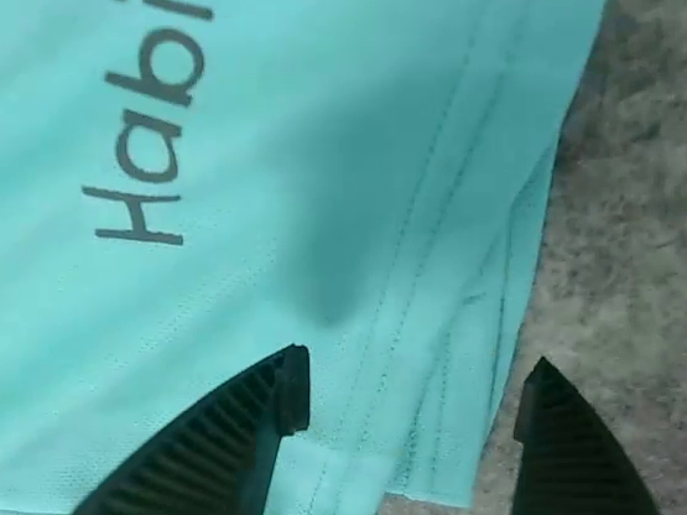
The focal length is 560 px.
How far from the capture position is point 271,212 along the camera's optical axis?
0.395ft

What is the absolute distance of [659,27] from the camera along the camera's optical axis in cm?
10.4

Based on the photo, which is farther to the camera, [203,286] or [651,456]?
[651,456]

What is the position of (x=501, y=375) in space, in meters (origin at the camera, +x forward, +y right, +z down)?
(0.143, 0.041, 0.030)

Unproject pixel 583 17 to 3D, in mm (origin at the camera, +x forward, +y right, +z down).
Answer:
(103, 44, -44)

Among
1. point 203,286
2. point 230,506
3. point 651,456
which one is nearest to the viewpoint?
point 230,506

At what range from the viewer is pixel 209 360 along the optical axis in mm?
138

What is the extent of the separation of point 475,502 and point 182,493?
0.112 metres

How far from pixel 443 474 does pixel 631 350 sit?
6.1 centimetres

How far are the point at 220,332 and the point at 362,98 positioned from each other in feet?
0.210

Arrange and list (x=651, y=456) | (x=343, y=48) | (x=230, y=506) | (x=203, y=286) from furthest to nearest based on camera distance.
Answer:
(x=651, y=456)
(x=203, y=286)
(x=343, y=48)
(x=230, y=506)

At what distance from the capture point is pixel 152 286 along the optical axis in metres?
0.130

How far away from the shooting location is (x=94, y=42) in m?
0.109

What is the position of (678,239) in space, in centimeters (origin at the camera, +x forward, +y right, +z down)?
(12.3, 7.4, -0.4)

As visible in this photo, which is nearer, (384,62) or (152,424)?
(384,62)

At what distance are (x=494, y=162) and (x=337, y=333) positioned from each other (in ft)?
0.175

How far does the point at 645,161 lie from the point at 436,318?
55mm

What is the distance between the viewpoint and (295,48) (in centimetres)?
10.8

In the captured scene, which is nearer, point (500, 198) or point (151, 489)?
point (151, 489)

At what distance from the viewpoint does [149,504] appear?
82mm

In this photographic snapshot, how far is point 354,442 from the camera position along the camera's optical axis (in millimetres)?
145

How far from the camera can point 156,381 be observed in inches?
5.54
